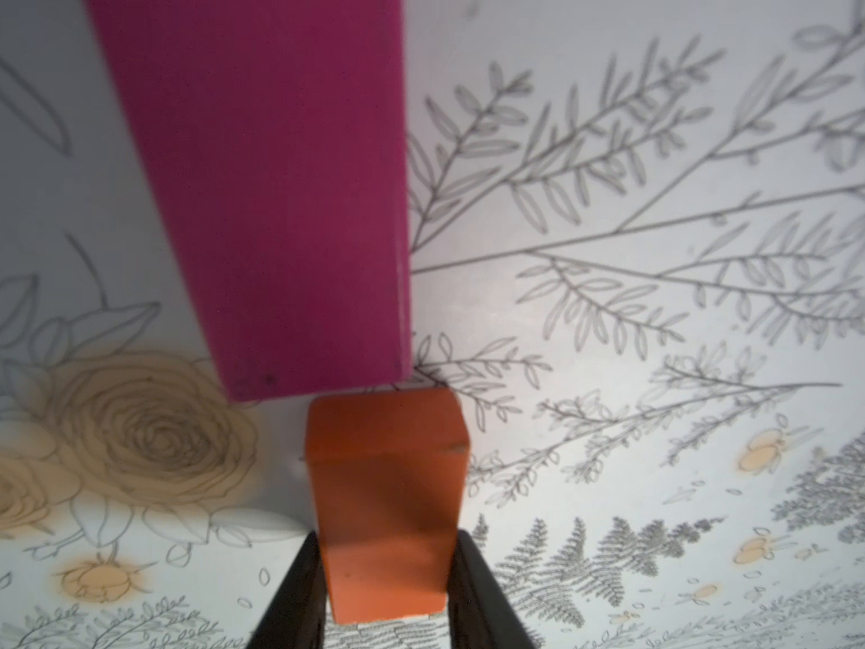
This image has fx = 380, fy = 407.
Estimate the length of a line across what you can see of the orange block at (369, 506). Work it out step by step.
True span: about 2.9 cm
Edges: (316, 511), (461, 499)
Span in pixels = sqrt((461 - 316)^2 + (511 - 499)^2) = 145 px
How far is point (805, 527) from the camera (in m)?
0.13
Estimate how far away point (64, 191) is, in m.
0.05
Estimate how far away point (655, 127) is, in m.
0.06
